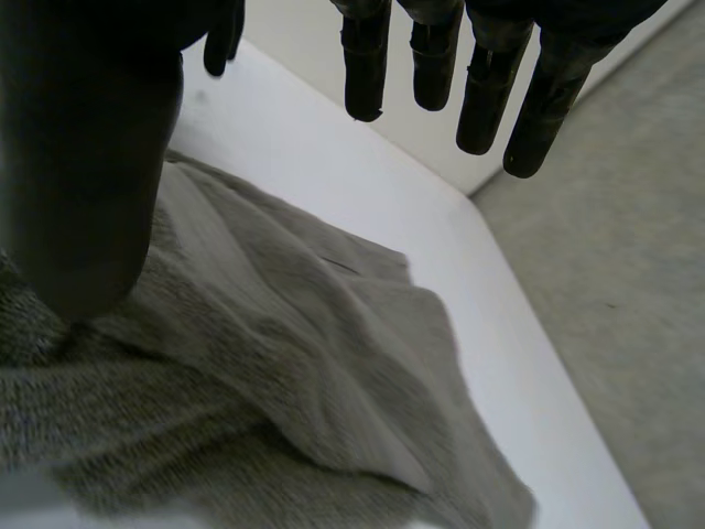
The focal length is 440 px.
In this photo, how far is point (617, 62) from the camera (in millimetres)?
729

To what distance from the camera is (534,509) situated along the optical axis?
1.129 ft

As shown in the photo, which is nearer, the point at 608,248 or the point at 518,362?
the point at 518,362

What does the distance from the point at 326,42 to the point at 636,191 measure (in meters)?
0.504

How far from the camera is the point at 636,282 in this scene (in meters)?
0.596

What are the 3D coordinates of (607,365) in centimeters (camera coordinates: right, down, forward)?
(35.2, 14.2, 58.5)

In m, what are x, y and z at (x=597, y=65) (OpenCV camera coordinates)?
(0.422, -0.331, 0.728)

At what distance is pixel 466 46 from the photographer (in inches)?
26.82

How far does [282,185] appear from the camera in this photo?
1.324 ft

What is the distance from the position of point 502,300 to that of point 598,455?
0.223 metres

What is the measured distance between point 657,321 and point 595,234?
6.41 inches

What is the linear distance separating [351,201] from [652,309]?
1.401 feet

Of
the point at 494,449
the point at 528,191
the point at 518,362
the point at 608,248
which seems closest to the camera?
the point at 494,449

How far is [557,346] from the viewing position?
647 mm

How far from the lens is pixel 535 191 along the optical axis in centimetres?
78.6

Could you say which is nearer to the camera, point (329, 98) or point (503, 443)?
point (503, 443)

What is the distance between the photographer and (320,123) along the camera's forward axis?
1.870ft

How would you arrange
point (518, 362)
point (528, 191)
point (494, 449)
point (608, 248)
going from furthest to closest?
point (528, 191)
point (608, 248)
point (518, 362)
point (494, 449)

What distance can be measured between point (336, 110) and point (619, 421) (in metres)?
0.577

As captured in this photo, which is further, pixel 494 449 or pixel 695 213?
pixel 695 213

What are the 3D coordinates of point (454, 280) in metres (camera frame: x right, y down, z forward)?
(0.132, 0.025, 0.545)

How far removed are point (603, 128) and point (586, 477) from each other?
55.7cm

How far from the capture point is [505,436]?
391 millimetres
